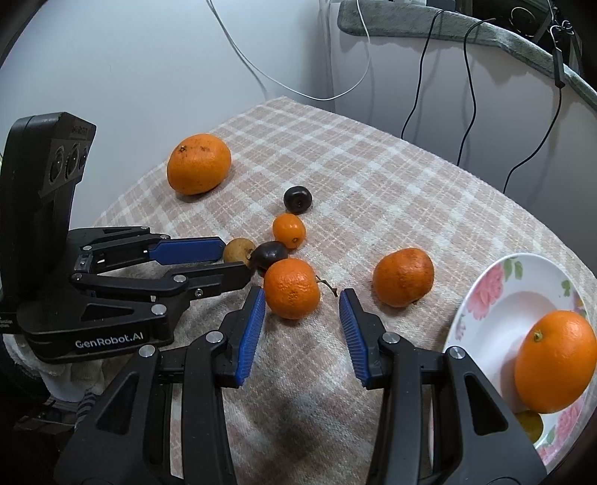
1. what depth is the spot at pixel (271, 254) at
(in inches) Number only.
6.0
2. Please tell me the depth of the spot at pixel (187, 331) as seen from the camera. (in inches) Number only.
5.6
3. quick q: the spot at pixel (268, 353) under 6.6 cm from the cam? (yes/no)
No.
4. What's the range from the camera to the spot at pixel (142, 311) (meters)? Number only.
0.076
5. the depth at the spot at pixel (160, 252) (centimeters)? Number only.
14.0
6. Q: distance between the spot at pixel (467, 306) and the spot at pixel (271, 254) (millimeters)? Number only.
127
